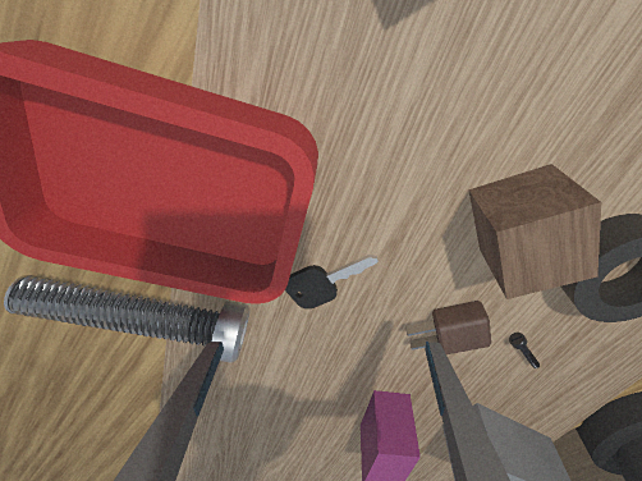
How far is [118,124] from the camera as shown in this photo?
0.483 ft

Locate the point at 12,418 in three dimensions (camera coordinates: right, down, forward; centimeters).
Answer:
(-23.5, 13.7, 28.9)

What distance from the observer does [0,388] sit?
10.48 inches

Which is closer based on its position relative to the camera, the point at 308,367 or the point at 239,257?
the point at 239,257

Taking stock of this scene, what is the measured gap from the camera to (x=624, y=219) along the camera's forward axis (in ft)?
0.499

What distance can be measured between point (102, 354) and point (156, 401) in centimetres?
5.6

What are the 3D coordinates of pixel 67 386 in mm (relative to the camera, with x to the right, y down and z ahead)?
(-177, 103, 262)

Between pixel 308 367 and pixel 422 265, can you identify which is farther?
pixel 308 367

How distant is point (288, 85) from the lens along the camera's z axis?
0.447ft

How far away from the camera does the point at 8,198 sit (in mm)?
150

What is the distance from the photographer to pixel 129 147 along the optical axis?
152mm

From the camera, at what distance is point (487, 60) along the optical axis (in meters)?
0.125

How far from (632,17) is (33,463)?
50.5 cm

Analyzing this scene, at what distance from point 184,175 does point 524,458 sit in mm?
282

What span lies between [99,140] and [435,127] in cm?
13.8

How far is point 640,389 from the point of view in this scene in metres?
0.232

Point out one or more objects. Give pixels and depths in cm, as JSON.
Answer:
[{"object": "tray", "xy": [131, 170], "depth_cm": 15.8}, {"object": "block", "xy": [388, 440], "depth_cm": 21.6}, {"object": "key", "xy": [321, 283], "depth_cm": 18.6}, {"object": "cube", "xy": [537, 230], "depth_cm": 12.3}, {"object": "plug", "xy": [455, 328], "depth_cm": 18.1}, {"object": "bolt", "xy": [128, 314], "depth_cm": 18.4}]
